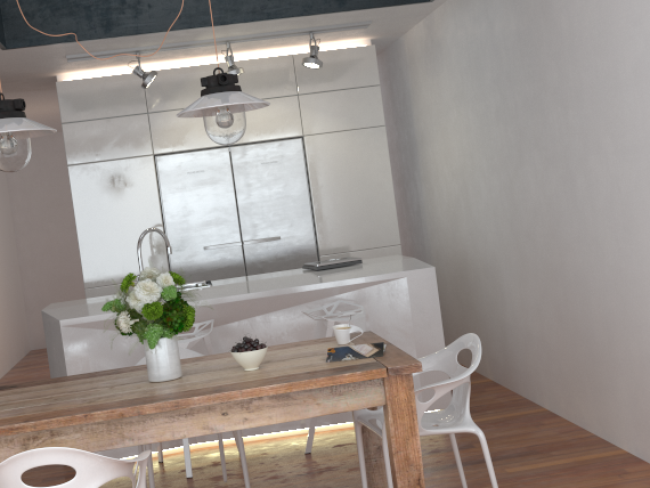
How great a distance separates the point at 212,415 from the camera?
3530 mm

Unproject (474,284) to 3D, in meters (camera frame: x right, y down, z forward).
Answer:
(1.01, 0.27, 6.83)

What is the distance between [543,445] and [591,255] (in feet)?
3.19

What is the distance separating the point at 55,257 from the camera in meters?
11.9

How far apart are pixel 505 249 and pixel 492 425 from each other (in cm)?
112

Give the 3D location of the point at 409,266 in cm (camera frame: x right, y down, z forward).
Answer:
(50, 13, 596)

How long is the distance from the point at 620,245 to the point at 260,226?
3.58 meters

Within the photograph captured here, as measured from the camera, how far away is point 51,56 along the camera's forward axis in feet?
21.7

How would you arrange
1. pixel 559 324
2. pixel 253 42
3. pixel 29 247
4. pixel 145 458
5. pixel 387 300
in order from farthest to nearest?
pixel 29 247, pixel 253 42, pixel 387 300, pixel 559 324, pixel 145 458

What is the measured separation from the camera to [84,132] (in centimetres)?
738

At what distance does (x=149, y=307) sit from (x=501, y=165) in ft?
9.22

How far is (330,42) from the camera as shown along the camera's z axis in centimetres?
769

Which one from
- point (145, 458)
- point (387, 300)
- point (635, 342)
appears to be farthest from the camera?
point (387, 300)

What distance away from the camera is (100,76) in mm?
7383

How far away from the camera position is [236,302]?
223 inches

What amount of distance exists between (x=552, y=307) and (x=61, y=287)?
776 cm

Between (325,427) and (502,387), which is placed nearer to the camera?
(325,427)

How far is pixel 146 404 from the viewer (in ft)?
11.3

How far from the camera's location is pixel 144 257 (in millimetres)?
7466

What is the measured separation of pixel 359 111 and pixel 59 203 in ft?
17.7

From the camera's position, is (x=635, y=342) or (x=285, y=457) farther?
(x=285, y=457)

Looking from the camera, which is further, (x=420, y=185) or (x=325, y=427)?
(x=420, y=185)

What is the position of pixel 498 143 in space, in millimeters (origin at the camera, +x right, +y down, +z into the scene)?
(1014, -590, 5932)
